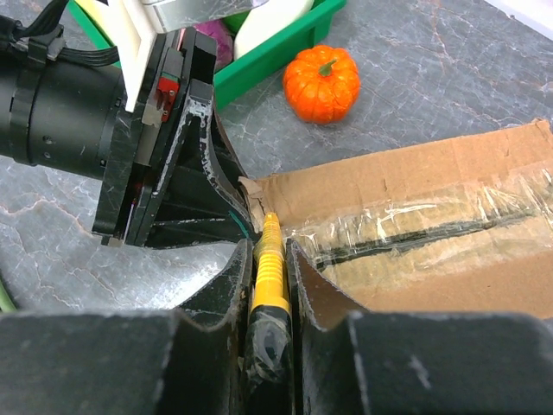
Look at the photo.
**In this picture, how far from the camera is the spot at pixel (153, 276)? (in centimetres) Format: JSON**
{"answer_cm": 33.5}

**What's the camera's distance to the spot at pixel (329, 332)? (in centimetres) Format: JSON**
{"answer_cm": 4.1}

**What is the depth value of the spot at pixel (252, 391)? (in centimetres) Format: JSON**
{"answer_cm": 7.4}

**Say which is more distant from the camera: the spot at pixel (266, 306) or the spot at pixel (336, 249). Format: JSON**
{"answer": "spot at pixel (336, 249)"}

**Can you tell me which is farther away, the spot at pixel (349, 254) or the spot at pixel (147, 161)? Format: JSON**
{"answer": "spot at pixel (349, 254)"}

